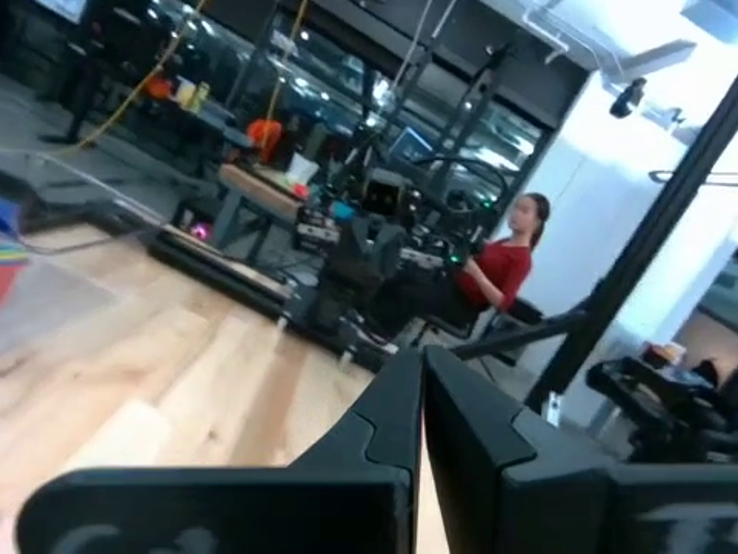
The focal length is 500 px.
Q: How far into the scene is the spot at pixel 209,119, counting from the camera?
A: Maybe 149.4 inches.
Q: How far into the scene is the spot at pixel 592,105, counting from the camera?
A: Maybe 150.6 inches.
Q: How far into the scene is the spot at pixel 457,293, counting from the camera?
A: Maybe 106.0 inches.
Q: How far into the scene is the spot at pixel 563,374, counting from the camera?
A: Maybe 29.5 inches.
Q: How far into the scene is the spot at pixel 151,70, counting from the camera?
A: Maybe 148.7 inches.
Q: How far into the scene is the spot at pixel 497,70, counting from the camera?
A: Maybe 152.1 inches.
